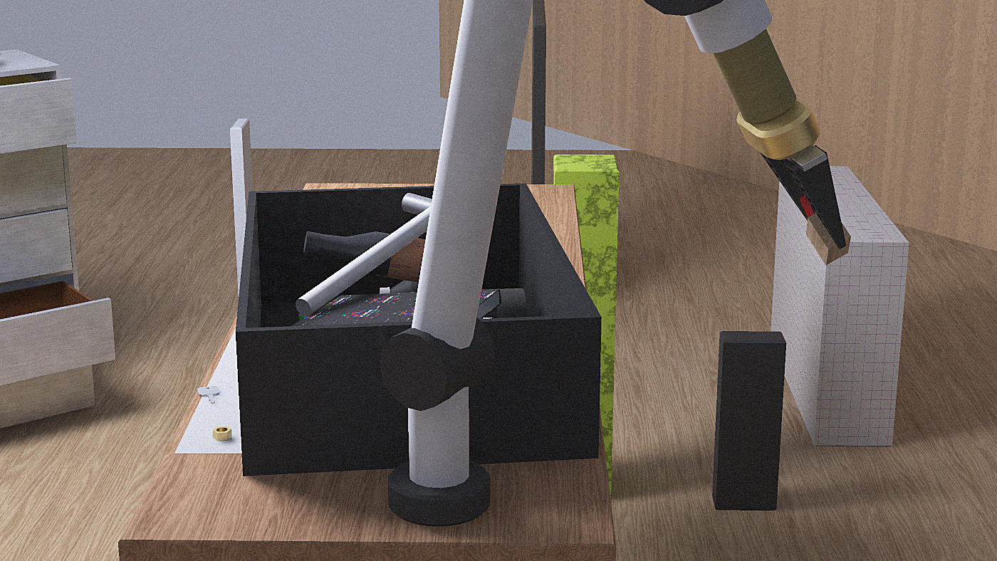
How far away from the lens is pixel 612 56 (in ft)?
21.495

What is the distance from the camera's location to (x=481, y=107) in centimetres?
151.3

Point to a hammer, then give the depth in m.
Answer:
(369, 256), 2.111 m

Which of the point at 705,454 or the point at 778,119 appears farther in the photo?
the point at 705,454

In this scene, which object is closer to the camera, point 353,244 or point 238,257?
point 353,244

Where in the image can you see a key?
(209,392)

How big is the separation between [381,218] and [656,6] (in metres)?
1.101

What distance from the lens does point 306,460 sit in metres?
1.779

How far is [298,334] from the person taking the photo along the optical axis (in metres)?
1.733

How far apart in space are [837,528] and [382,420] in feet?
5.835

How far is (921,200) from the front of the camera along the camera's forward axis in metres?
5.411

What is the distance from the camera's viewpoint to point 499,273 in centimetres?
236.3

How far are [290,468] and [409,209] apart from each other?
0.581 metres

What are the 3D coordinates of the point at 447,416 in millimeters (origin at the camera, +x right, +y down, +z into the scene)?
(-52, 140, 1644)

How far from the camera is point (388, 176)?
612.6cm

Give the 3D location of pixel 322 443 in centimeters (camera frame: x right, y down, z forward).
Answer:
(-19.5, 18.0, 177.5)

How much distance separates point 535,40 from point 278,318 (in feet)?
6.899

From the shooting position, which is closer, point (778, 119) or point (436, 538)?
point (778, 119)

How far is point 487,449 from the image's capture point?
1802 mm
